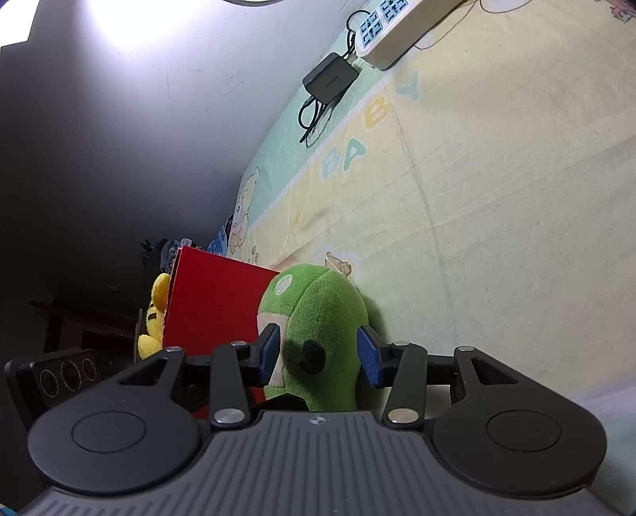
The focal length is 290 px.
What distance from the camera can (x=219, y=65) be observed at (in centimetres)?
49.3

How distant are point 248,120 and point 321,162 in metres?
0.387

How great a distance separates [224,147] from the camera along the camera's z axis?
0.705 m

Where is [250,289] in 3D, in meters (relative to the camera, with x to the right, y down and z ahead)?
(-0.074, 0.034, 0.311)

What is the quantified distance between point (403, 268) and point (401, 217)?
0.128 ft

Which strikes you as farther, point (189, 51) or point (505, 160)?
point (189, 51)

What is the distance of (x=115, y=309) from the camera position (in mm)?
2052

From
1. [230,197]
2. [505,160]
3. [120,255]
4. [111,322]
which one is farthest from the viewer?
[111,322]

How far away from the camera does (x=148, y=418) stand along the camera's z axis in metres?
0.049

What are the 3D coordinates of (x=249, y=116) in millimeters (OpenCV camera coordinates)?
(-162, -329, 624)

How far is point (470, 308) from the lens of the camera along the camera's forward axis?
0.457ft

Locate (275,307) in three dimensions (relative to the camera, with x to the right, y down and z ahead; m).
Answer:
(-0.024, 0.027, 0.160)

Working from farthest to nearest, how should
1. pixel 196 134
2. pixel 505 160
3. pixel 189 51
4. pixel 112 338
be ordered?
pixel 112 338
pixel 196 134
pixel 189 51
pixel 505 160

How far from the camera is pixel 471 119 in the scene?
163 millimetres

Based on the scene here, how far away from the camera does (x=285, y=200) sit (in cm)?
43.1

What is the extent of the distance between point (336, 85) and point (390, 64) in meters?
0.091

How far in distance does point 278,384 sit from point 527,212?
155mm

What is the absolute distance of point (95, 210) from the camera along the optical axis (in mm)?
903

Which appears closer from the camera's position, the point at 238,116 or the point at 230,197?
the point at 238,116

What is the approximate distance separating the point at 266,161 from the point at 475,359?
594 millimetres

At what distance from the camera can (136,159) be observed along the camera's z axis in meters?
0.711

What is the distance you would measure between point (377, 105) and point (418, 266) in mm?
188
